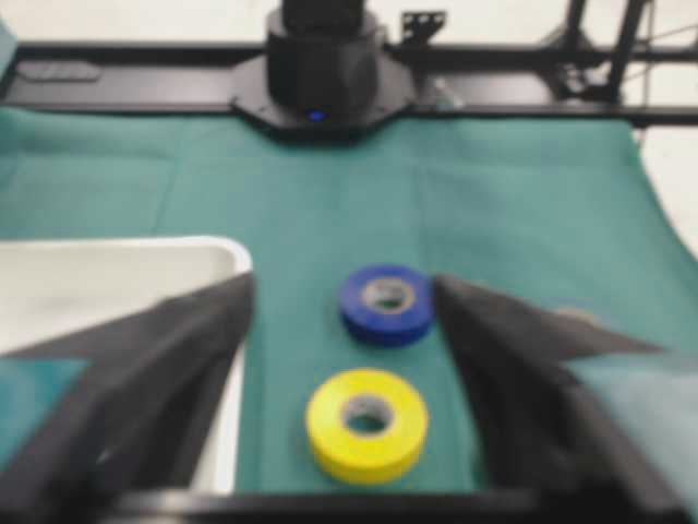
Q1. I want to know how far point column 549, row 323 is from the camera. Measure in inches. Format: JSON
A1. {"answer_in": 4.7}

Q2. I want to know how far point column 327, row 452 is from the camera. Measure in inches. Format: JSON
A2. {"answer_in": 16.5}

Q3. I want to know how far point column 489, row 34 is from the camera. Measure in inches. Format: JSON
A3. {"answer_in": 120.6}

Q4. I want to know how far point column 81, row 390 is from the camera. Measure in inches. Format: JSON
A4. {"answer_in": 3.6}

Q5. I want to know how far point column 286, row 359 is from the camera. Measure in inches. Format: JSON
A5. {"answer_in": 19.7}

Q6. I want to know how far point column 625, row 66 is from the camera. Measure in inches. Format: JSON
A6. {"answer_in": 31.6}

